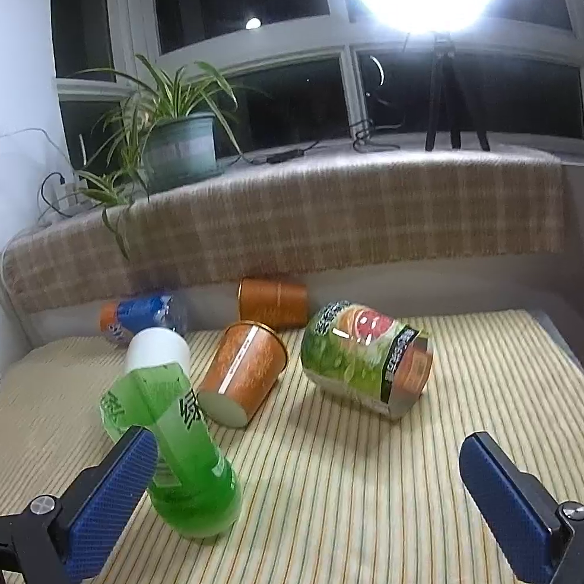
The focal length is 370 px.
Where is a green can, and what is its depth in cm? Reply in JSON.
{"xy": [362, 361], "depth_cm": 28.8}
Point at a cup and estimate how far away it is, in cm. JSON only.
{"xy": [243, 373], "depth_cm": 32.0}
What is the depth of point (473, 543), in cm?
19.4
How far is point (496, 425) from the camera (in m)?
0.277
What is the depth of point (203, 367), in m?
0.427
